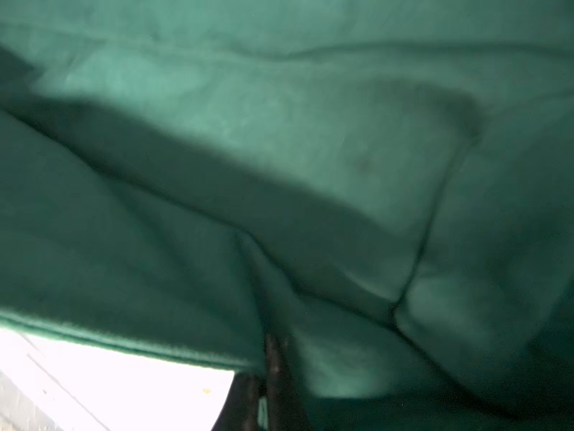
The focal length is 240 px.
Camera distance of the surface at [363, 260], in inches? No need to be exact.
5 inches

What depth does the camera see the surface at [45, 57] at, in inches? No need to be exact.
4 inches

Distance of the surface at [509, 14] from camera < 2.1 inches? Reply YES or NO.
NO

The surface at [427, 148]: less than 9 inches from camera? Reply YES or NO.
YES

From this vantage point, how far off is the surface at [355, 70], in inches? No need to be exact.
4 inches

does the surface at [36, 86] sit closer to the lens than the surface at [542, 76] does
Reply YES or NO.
NO

